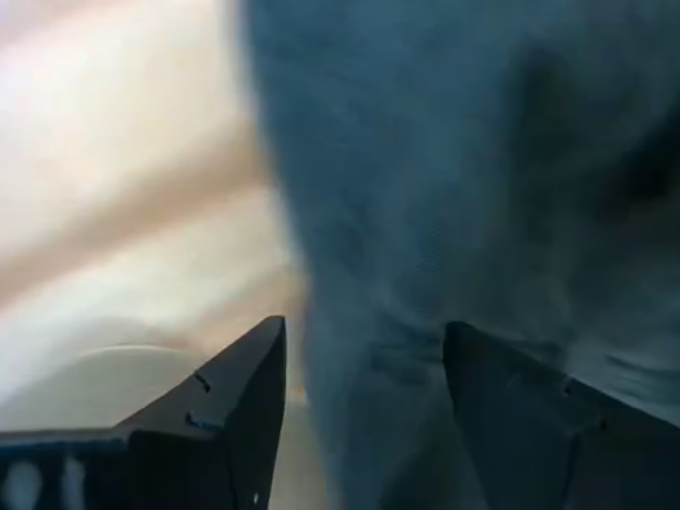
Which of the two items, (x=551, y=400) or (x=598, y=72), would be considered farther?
(x=598, y=72)

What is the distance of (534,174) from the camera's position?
0.162m

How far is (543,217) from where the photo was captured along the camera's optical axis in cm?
16.6

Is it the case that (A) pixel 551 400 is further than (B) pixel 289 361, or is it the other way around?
(B) pixel 289 361

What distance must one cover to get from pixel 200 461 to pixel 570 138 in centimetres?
15.6

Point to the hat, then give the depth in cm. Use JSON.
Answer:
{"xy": [512, 169], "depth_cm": 16.0}

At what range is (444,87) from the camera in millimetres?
152

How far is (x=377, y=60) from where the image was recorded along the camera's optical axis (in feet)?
0.492

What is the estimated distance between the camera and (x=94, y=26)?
0.142 metres

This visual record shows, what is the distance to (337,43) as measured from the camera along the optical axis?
149 millimetres

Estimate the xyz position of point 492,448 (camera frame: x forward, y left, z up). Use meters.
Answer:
(0.083, -0.027, -0.035)

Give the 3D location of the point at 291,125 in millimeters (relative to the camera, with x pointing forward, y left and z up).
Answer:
(156, 17, 44)

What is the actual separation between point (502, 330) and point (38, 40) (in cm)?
18.5

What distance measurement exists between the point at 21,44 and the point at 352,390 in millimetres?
161

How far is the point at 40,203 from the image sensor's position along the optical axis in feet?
0.496

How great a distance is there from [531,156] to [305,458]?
142mm

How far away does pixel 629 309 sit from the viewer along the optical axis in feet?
0.559

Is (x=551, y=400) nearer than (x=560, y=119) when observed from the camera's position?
Yes
